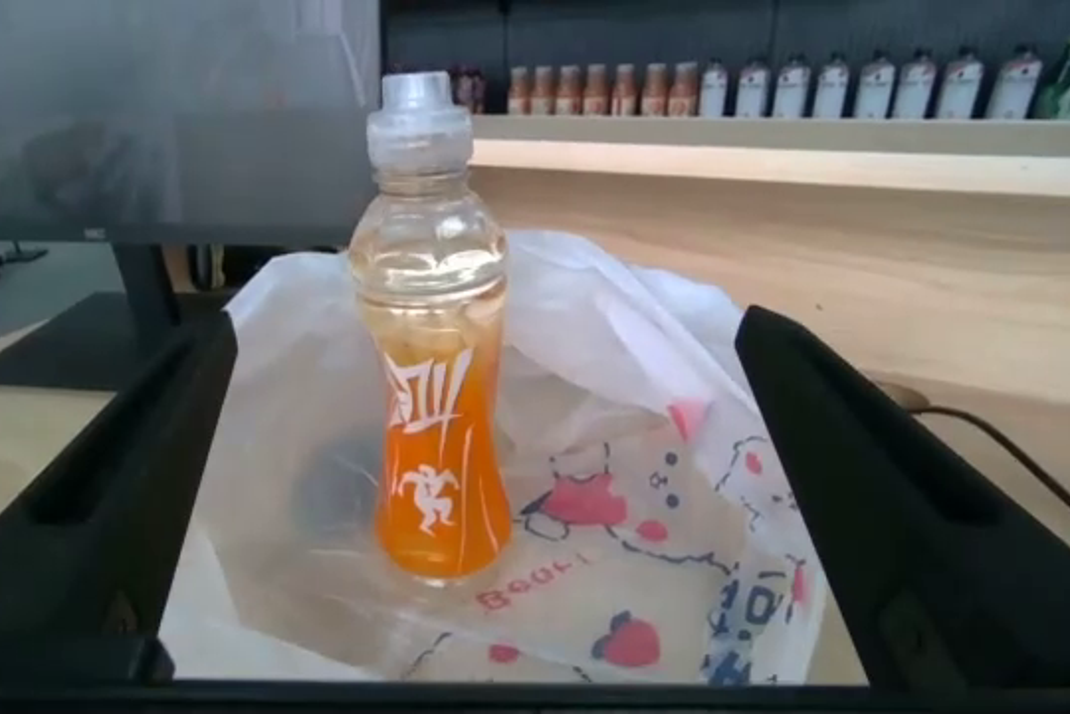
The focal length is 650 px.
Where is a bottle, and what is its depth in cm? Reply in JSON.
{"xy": [430, 244], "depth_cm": 23.6}
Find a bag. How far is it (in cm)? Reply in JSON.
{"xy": [654, 582], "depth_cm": 31.1}
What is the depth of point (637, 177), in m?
0.491
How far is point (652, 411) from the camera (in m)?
0.347
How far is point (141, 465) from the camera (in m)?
0.084
